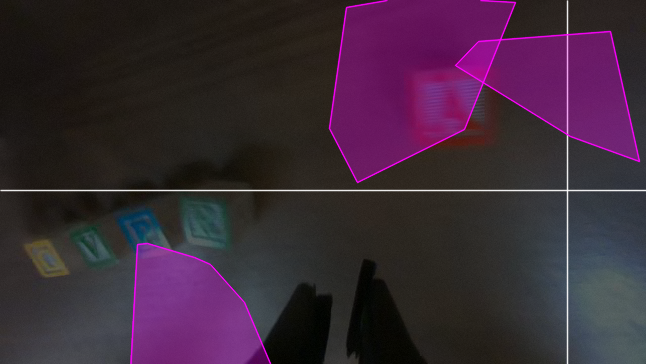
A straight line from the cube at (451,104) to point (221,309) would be 21.9cm long.
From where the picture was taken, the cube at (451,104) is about 12.9cm away.
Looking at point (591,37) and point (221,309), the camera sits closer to point (591,37).
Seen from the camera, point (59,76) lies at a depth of 21.2cm.
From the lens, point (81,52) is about 20.1cm away.
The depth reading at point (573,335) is 18.4cm.
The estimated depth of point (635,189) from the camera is 15.0cm.
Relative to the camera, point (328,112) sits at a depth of 17.5cm.
